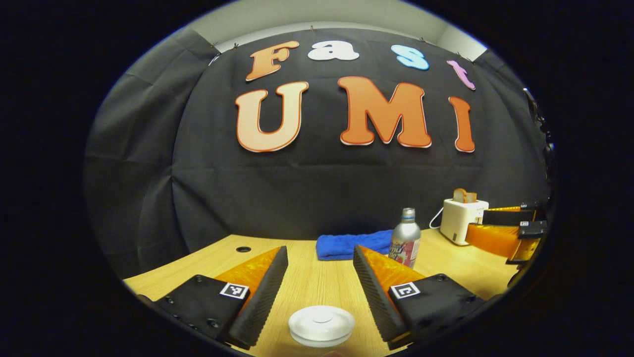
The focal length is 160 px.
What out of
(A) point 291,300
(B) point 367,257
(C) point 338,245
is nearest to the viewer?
(B) point 367,257

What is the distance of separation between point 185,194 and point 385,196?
0.843m

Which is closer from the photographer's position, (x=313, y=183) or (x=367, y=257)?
(x=367, y=257)

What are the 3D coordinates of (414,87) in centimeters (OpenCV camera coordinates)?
(41.2, -46.2, 46.2)

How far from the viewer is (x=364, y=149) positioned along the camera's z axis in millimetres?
530

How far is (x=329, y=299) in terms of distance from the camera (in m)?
0.239

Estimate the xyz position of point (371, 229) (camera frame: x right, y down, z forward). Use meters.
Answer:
(0.213, 0.214, 0.579)

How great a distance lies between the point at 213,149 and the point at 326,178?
0.502 m

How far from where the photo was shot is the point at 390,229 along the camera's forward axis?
572 mm

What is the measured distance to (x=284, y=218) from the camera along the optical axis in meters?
0.593

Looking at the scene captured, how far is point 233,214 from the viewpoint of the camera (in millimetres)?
595

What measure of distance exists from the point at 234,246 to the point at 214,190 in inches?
10.95

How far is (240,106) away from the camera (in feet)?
1.783

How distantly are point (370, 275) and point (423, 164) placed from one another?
594mm

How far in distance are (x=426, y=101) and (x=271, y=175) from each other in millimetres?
745

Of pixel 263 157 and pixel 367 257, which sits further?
pixel 263 157

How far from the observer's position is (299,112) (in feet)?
1.727

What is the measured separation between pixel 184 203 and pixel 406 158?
3.142ft

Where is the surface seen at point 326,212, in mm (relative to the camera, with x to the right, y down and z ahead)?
(33, 129, 580)

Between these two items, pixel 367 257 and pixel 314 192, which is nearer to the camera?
pixel 367 257

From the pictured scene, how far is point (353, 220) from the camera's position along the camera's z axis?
22.79 inches

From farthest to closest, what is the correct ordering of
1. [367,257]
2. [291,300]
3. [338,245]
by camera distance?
[338,245] → [291,300] → [367,257]

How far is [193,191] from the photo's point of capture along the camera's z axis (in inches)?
21.21
